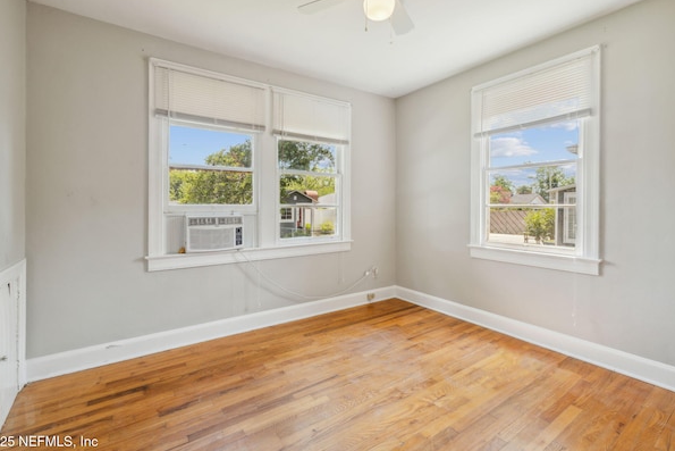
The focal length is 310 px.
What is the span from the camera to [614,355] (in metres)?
2.46

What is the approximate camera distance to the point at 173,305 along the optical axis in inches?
112

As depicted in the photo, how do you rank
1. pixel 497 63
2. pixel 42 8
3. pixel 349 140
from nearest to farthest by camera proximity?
pixel 42 8
pixel 497 63
pixel 349 140

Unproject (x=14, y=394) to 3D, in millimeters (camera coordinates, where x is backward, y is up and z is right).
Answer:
(-2060, -1104, -2115)

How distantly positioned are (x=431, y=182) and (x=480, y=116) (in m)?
0.90

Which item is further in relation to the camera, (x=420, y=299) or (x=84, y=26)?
(x=420, y=299)

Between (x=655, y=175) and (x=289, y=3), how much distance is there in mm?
2928

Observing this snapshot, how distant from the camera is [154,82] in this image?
2.70m

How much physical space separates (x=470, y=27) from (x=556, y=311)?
2544 mm

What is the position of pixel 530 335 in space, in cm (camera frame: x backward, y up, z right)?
(-296, -103, 180)

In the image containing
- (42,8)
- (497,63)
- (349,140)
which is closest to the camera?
(42,8)

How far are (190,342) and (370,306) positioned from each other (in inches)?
82.3

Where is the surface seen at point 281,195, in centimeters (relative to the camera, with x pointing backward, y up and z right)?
(-347, 33, -62)

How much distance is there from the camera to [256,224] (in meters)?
3.28

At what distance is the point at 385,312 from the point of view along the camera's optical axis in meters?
3.76

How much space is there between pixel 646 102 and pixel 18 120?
4.39 meters

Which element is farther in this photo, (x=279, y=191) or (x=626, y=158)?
(x=279, y=191)

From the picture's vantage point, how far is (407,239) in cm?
421

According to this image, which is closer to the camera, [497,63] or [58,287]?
[58,287]

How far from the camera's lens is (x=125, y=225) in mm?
2615

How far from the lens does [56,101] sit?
2339mm

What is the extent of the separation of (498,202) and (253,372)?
282cm

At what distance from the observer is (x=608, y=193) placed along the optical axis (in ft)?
8.13
